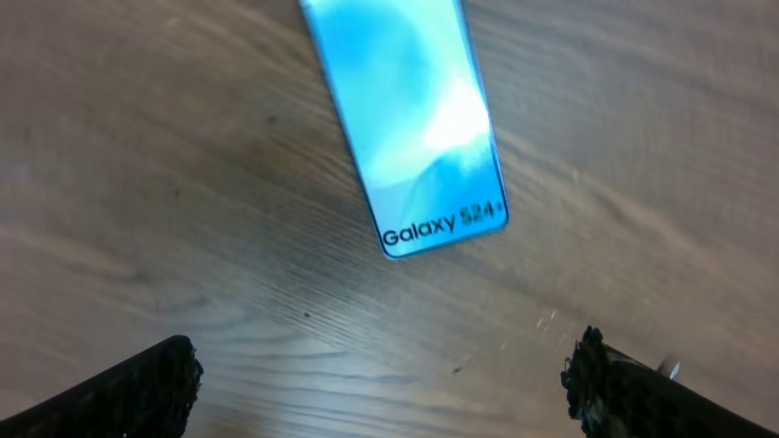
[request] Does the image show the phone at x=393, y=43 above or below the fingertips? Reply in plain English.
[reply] The phone at x=393, y=43 appears above the fingertips in the image.
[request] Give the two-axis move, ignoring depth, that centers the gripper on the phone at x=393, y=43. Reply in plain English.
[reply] Jog 0.1 inches to the right and 2.5 inches up.
